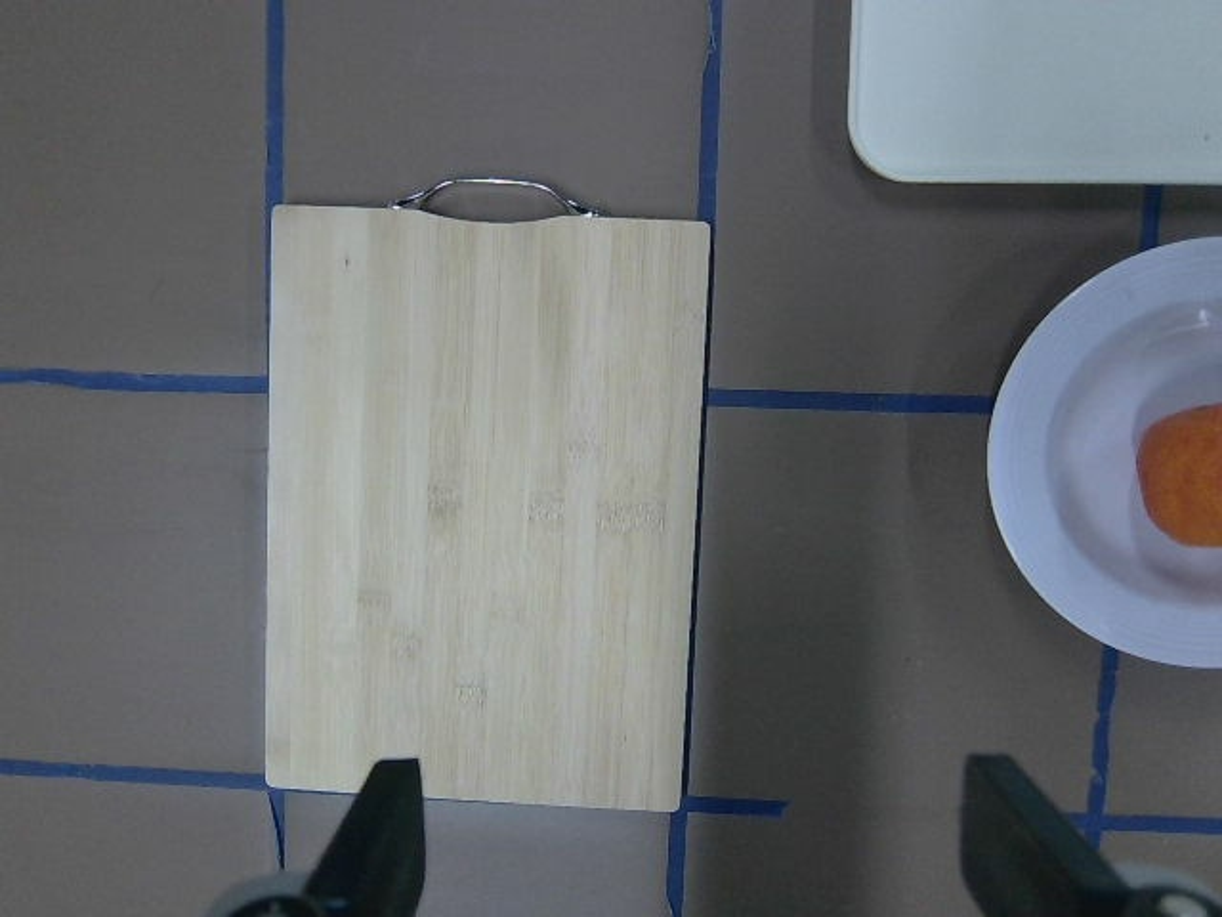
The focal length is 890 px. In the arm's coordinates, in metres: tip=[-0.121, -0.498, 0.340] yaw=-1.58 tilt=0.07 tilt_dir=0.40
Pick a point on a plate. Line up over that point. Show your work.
Plate: at (1127, 354)
Spot straight below the gripper: (661, 535)
Error right in the image ≈ 0.246 m
Error up in the image ≈ 0.093 m
Image right, in the arm's axes = (cos(yaw), sin(yaw)) = (cos(-1.58), sin(-1.58)) = (-0.009, -1.000)
Image up, in the arm's axes = (-sin(yaw), cos(yaw)) = (1.000, -0.009)
Move = error right × image right + error up × image up = 0.246 × (-0.009, -1.000) + 0.093 × (1.000, -0.009) = (0.091, -0.247) m
New position = tip + move = (-0.121, -0.498) + (0.091, -0.247) = (-0.030, -0.745) m
Distance to move = √(0.091² + (-0.247)²) = 0.263 m
Already lined up (within 0.02 m)? 0.263 ≥ 0.02, so no
